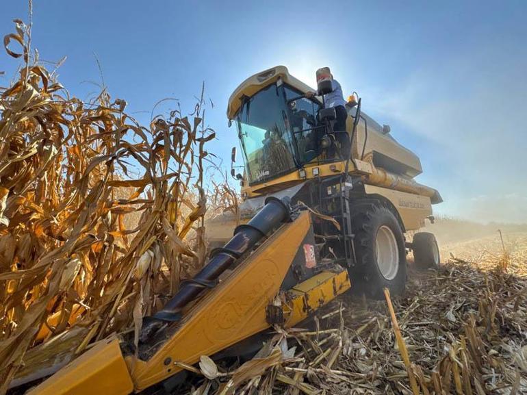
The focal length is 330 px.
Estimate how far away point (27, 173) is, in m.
2.582
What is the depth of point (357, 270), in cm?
452.7
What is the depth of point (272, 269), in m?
3.049
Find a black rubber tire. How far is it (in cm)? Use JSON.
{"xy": [367, 253], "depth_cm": 448.2}
